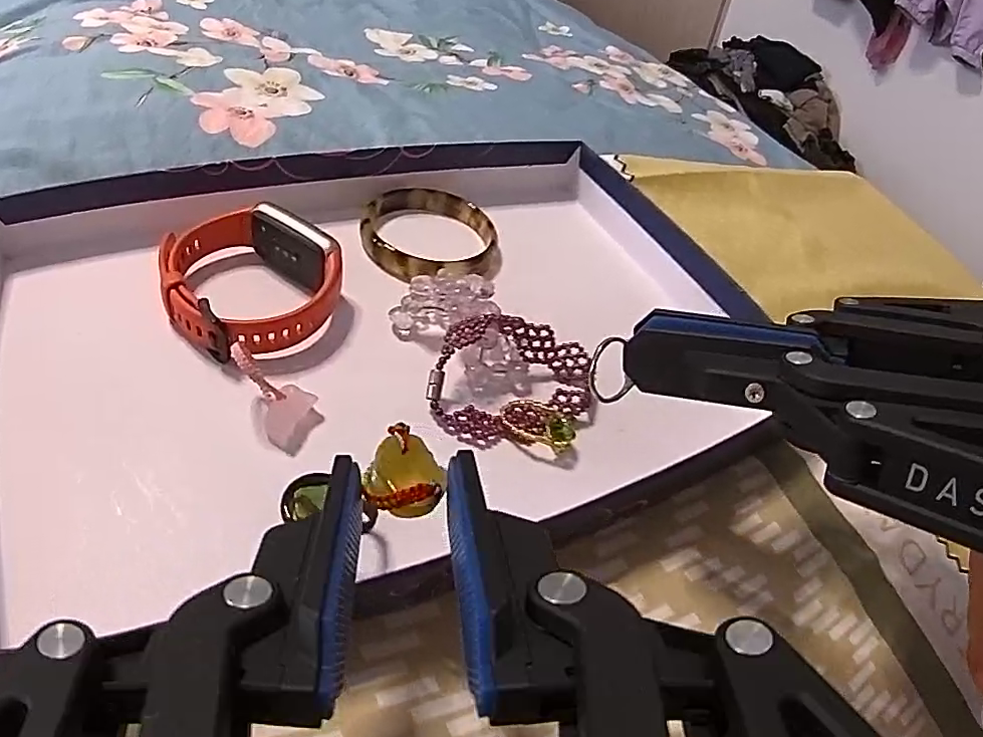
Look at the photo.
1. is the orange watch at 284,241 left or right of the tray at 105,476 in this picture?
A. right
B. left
A
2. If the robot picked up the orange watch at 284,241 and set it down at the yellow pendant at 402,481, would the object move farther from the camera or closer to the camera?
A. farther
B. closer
B
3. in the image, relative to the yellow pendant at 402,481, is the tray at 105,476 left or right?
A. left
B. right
A
